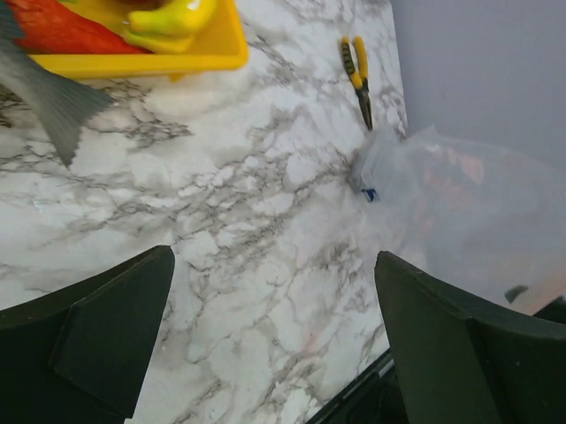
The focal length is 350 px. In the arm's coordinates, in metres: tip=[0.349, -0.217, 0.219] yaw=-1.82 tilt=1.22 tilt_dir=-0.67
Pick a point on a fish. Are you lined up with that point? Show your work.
Fish: at (64, 103)
Going straight down, the gripper lands at: (95, 264)
Offset right in the image ≈ -0.054 m
Offset up in the image ≈ 0.093 m
Image right, in the arm's axes = (cos(yaw), sin(yaw)) = (cos(-1.82), sin(-1.82)) = (-0.247, -0.969)
Image up, in the arm's axes = (-sin(yaw), cos(yaw)) = (0.969, -0.247)
Move = offset right × image right + offset up × image up = -0.054 × (-0.247, -0.969) + 0.093 × (0.969, -0.247) = (0.103, 0.029) m
Target = tip + move = (0.349, -0.217) + (0.103, 0.029) = (0.452, -0.188) m
Distance to move = √(0.103² + 0.029²) = 0.107 m
Lined up (within 0.02 m)? 0.107 ≥ 0.02, so no
